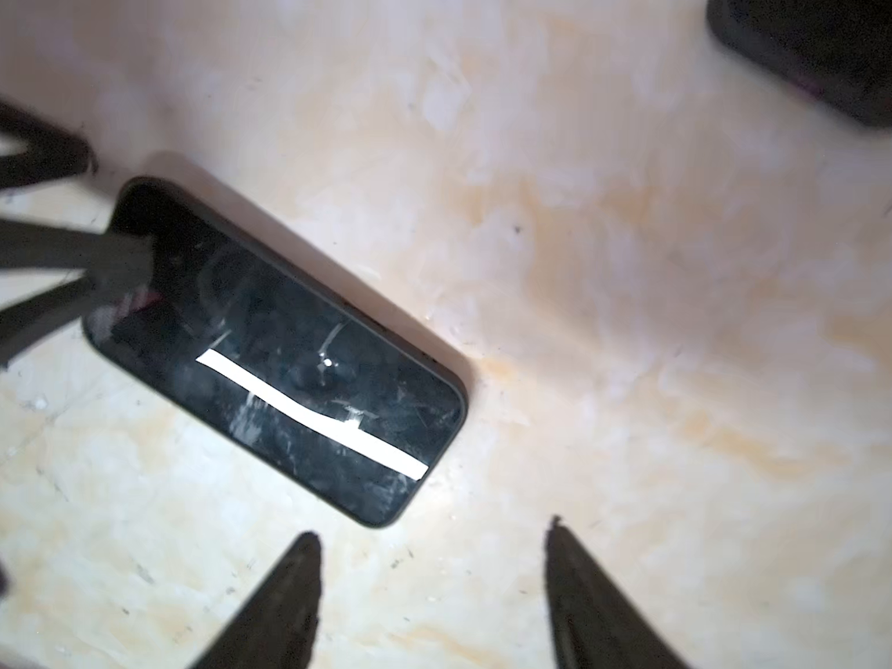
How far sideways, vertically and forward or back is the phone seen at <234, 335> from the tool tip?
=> Using the gripper's own axes, the move from the fingertips to the phone seen at <234, 335> is 3.0 inches left, 0.8 inches up and 3.0 inches forward.
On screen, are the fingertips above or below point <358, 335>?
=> The fingertips appear below point <358, 335> in the image.
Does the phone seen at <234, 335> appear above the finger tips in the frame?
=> Yes.
